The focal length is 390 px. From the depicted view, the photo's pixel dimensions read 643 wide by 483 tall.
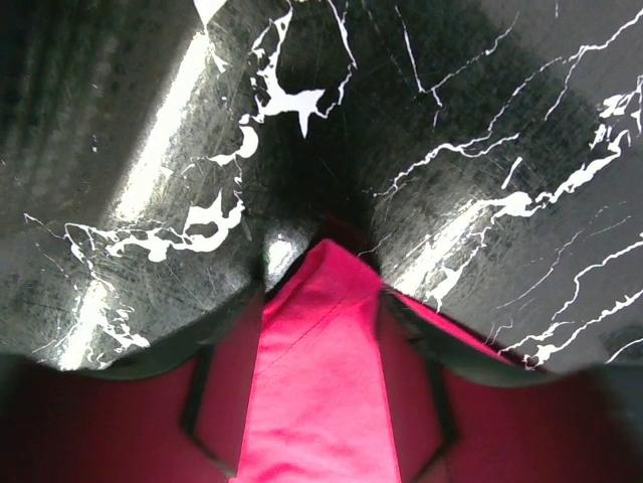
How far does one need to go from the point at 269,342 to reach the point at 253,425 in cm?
5.9

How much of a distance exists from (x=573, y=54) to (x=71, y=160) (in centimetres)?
15.5

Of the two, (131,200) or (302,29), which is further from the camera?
(131,200)

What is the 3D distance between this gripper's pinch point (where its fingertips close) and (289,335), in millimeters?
25

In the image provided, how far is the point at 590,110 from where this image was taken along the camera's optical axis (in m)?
0.119

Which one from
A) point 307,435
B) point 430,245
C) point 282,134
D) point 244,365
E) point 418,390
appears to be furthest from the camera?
point 307,435

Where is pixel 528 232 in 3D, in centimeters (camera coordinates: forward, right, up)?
(14.2, 7.5, 0.4)

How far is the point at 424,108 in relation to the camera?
0.118 metres

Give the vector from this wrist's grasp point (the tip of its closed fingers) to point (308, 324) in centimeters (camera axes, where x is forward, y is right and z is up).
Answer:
(0.9, -0.4, -1.3)

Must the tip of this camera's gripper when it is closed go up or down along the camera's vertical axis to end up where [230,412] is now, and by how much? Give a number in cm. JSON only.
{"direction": "down", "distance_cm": 1.7}

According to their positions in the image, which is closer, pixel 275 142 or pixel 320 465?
pixel 275 142

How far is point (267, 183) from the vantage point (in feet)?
0.425

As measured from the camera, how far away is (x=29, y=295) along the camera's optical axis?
151 millimetres

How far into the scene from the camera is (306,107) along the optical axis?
0.117 meters

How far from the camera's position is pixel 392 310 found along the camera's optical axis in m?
0.117

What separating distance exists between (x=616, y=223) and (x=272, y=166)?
12.5cm

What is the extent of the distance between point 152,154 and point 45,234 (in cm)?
5.3

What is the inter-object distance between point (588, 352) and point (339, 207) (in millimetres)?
136

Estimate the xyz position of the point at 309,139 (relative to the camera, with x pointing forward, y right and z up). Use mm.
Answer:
(122, -4, 33)

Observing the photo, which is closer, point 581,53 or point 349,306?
point 581,53

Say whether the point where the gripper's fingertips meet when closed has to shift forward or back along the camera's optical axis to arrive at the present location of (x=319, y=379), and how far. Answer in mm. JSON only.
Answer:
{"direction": "forward", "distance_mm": 27}

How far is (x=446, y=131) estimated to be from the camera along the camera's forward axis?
4.80 inches

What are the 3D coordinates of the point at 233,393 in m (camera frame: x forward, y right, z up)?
(0.091, -0.021, -0.035)

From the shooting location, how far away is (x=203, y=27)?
10.5 centimetres

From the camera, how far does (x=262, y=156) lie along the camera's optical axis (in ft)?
0.409

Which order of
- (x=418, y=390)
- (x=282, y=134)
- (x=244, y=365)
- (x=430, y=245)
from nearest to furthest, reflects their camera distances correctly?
(x=418, y=390) → (x=244, y=365) → (x=282, y=134) → (x=430, y=245)

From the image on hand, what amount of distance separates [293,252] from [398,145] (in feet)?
0.172
